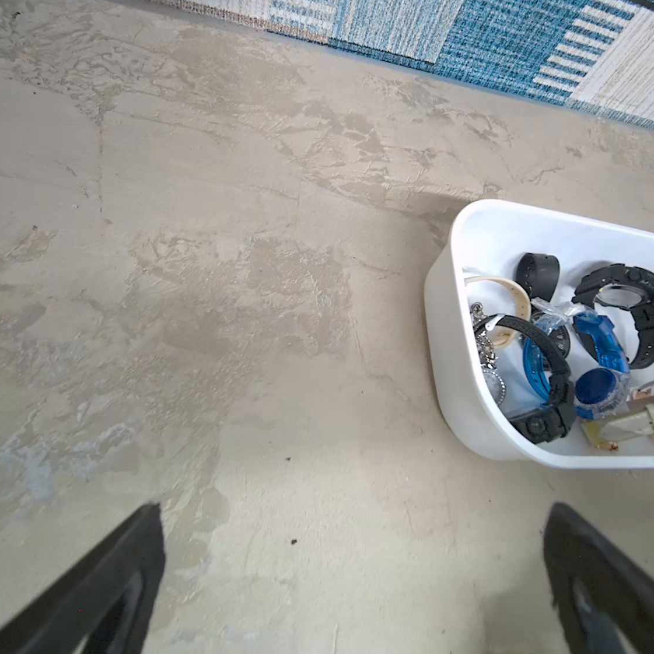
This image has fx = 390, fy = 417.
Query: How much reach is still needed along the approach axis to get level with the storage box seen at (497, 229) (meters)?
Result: 0.218
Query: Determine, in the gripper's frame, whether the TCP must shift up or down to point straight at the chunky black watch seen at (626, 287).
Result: down
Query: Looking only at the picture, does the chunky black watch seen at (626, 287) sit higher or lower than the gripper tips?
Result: higher
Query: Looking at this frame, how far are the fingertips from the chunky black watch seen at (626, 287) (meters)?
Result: 0.319
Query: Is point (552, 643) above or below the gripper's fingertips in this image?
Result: below
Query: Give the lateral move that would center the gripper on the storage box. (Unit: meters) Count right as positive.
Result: 0.105
